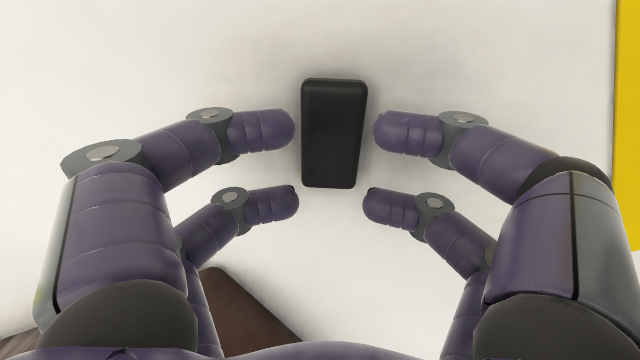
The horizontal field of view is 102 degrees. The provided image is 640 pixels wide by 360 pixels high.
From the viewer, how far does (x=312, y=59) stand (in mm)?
139

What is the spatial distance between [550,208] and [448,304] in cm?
24.5

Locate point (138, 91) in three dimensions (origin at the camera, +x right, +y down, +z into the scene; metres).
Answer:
(-0.105, -0.051, 0.152)

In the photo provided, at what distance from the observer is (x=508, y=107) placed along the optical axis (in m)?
0.149

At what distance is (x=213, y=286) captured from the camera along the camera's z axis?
0.731 ft

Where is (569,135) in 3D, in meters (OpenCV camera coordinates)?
(0.149, -0.027, 0.157)

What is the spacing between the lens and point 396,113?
0.113 metres

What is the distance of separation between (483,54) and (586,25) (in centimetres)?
4.6

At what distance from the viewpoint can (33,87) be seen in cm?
15.3

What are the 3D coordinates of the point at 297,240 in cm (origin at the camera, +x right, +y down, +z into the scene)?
(-1.9, 5.0, 21.8)

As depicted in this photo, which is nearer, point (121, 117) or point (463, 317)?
point (463, 317)

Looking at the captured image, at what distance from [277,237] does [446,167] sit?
0.147 m

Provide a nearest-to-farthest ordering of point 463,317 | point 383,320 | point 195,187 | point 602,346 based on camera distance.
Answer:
point 602,346 → point 463,317 → point 195,187 → point 383,320

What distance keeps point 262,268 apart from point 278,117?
0.170m

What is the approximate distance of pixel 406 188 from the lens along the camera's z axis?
0.184m

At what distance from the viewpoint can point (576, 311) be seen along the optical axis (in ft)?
0.133

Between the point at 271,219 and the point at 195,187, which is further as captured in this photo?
the point at 195,187

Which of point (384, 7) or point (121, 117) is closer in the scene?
point (384, 7)

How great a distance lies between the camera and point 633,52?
12.9 centimetres

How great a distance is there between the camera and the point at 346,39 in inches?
5.22

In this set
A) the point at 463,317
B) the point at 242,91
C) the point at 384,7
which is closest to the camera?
the point at 463,317

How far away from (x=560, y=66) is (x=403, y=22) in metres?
0.086

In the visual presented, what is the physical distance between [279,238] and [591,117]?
217 mm
